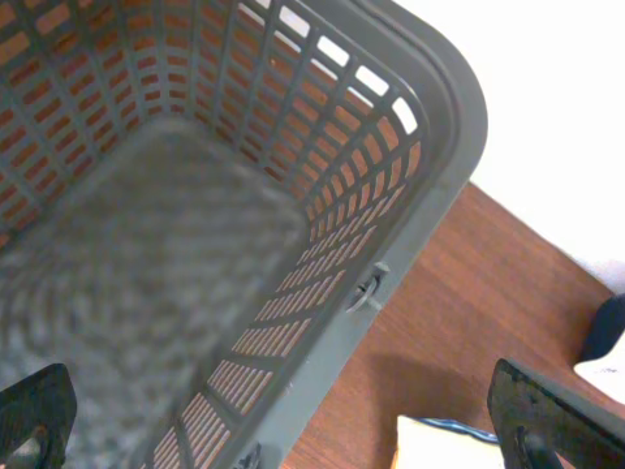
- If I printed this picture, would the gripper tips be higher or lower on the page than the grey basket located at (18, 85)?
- Lower.
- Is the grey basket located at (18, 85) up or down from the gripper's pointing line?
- Up.
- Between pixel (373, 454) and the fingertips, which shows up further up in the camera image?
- The fingertips.
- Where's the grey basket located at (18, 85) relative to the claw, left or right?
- Left.
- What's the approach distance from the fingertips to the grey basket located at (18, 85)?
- ~25.3 cm.
